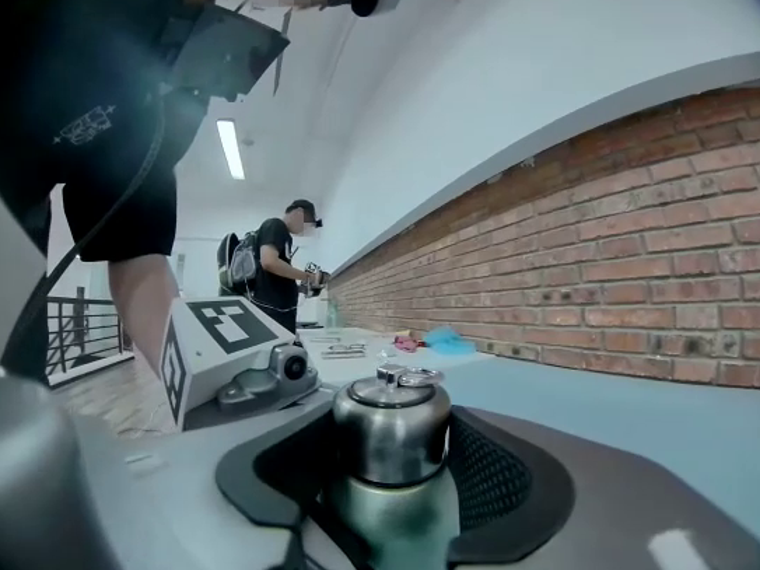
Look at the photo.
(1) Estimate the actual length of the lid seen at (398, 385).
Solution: 3.2 centimeters, roughly.
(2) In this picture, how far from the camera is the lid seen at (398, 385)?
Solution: About 8.7 centimeters from the camera.
